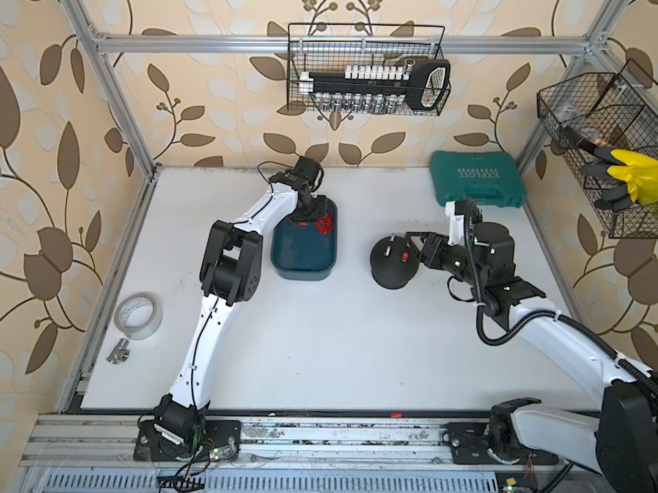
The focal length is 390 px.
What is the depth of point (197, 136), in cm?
115.9
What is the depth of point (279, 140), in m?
1.183
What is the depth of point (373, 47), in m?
0.924
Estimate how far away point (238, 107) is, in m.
1.094
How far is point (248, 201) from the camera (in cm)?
75.3
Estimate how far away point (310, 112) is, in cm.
112.9
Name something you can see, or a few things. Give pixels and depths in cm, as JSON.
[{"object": "black socket set holder", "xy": [380, 88], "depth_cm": 86.0}, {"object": "black dome screw fixture", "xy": [389, 262], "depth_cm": 90.3}, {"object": "clear tape roll", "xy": [139, 315], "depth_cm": 92.4}, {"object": "green plastic tool case", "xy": [488, 178], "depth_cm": 113.7}]
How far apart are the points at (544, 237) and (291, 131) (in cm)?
80.2
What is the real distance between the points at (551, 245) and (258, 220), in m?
0.888
